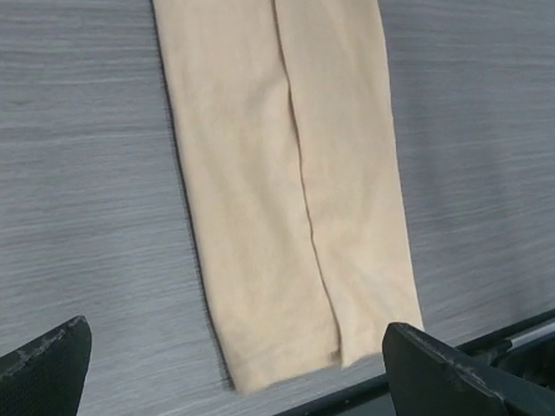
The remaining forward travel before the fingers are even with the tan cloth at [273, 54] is 291 millimetres.
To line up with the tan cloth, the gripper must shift right.
